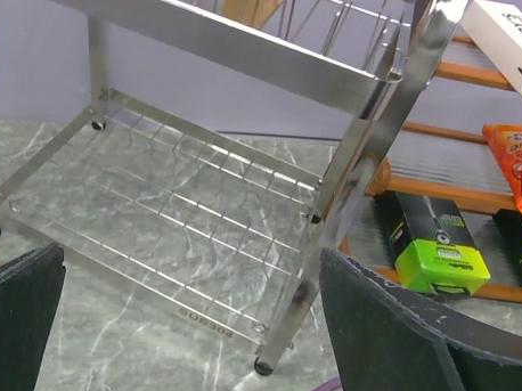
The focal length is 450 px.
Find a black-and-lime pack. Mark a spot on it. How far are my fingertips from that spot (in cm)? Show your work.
Where the fingertips would meet: pixel (190, 256), depth ≈ 14.9 cm
Black-and-lime pack: pixel (439, 260), depth ≈ 57.7 cm
Forward = object depth − fingertip depth = 57.7 − 14.9 = 42.8 cm
Right of the fingertips ≈ 30.7 cm
Down from the fingertips ≈ 5.6 cm
Total distance = √(forward² + right² + down²) = √(42.8² + 30.7² + 5.6²) = 53.0 cm
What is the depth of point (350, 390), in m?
0.115
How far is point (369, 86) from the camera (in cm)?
27.5
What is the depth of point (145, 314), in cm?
54.3
